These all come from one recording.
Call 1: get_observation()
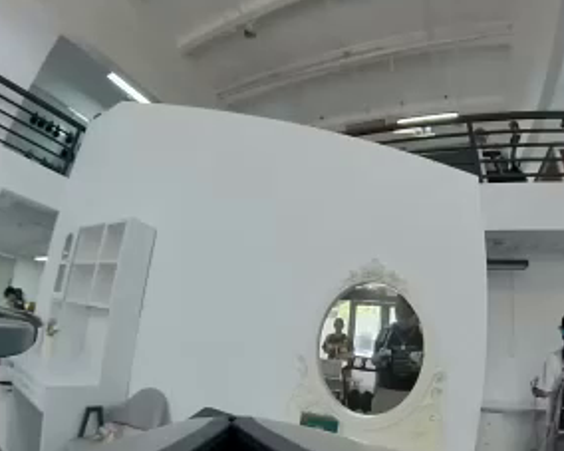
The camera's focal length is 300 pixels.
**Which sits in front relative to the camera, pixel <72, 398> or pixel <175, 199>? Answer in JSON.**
{"value": "pixel <72, 398>"}

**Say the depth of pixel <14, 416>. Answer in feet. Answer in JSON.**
{"value_ft": 4.4}

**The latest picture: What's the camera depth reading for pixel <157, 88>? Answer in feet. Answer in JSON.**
{"value_ft": 14.8}

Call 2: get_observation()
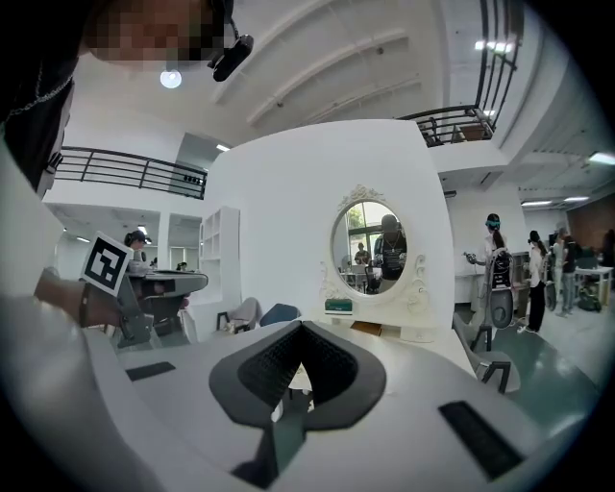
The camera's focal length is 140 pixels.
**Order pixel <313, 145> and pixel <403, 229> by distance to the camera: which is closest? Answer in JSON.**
{"value": "pixel <403, 229>"}

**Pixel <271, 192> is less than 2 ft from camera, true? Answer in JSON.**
{"value": false}

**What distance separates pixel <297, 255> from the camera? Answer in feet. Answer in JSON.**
{"value_ft": 3.6}

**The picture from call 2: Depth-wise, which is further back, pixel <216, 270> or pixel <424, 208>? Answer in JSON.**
{"value": "pixel <216, 270>"}

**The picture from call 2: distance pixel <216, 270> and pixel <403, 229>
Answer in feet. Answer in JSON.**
{"value_ft": 7.3}

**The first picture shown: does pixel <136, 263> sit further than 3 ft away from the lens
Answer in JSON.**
{"value": true}

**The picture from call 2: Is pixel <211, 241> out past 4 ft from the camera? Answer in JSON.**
{"value": true}

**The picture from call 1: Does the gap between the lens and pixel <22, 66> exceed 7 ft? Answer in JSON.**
{"value": true}

